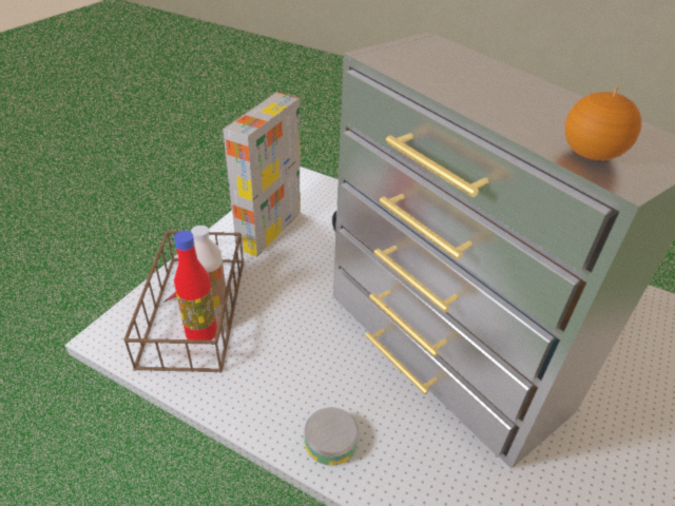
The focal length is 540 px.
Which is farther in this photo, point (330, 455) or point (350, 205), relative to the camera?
point (350, 205)

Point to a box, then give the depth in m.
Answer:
(264,171), 1.099 m

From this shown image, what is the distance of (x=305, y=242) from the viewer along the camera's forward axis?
4.060 feet

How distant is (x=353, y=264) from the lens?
0.970 meters

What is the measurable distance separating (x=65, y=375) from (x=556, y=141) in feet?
6.390

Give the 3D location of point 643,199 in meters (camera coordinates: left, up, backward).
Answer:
(-0.296, 0.051, -0.527)

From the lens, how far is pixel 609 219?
557 mm

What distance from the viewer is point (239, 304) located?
1.085m

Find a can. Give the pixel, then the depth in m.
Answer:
(331, 435), 0.833 m

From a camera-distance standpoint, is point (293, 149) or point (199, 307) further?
point (293, 149)

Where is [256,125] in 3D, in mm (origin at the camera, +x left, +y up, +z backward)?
(153, 241, -1033)

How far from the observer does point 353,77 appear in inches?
30.40

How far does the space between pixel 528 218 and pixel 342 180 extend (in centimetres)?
37.8

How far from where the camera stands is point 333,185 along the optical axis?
142.2 centimetres

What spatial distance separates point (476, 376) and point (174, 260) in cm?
68.4

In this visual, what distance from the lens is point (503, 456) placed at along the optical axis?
84.5 centimetres

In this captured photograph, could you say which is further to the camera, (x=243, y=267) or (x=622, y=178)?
(x=243, y=267)

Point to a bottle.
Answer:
[193,291]

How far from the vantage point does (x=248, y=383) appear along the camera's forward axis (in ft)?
3.093

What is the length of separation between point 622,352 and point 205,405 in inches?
30.31
